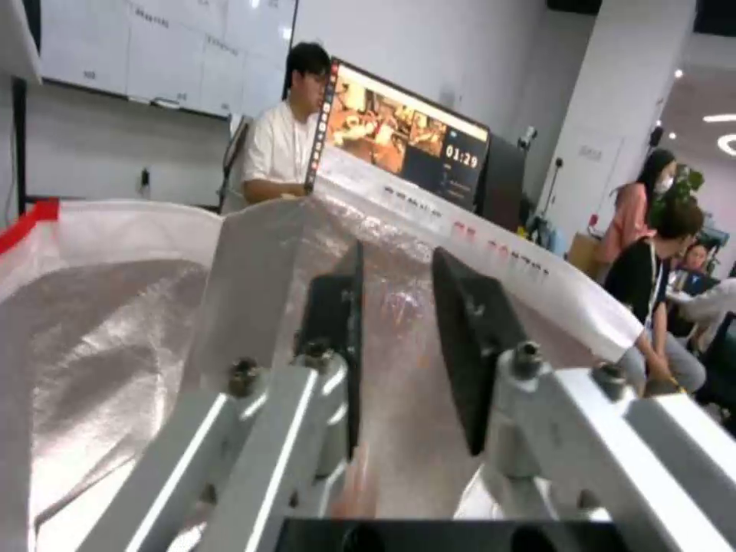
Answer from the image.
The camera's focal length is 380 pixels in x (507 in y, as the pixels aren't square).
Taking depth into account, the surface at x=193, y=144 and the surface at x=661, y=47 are 5.21 metres apart.
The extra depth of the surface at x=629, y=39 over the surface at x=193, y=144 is 1.82 metres.
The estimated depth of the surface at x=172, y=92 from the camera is 2.40 metres.
